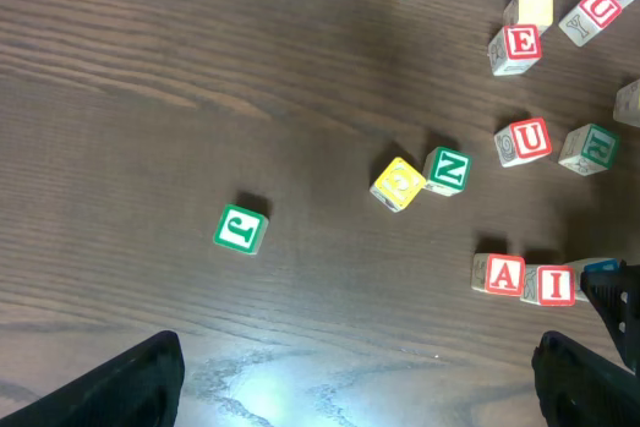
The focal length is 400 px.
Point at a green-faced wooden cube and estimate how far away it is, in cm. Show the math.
Position in the image: (446, 169)
Endpoints: (439, 194), (452, 149)
Size in pixels = sqrt((452 - 439)^2 + (194 - 149)^2) = 47 px
Physical size: about 3.7 cm
Distance = focal length * physical size / size in pixels = 400 * 3.7 / 47 = 31.5 cm
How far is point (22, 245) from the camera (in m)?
0.305
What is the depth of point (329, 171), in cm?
33.2
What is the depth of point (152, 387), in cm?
8.4
